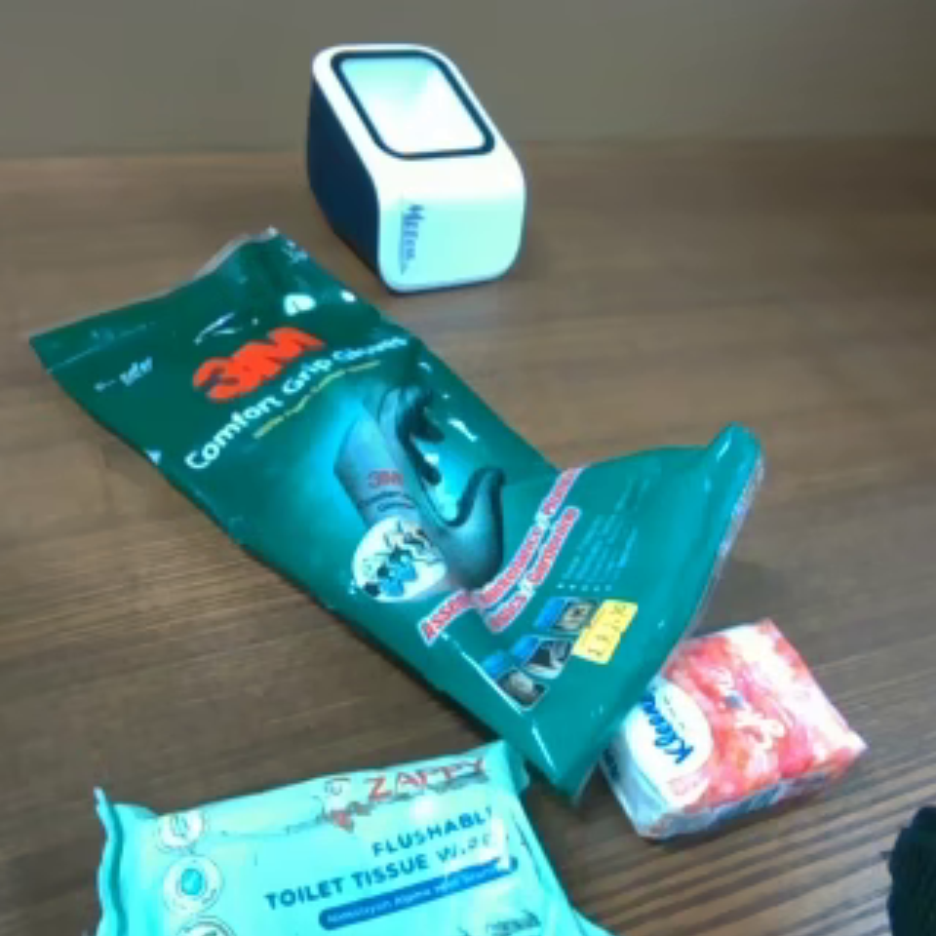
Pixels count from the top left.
Follow the gripper's pointing line: does it get within 40mm of the green packet @ (516, 571)? No
How far ahead along the tool axis is the green packet @ (516, 571) from the TCP? 215mm forward.
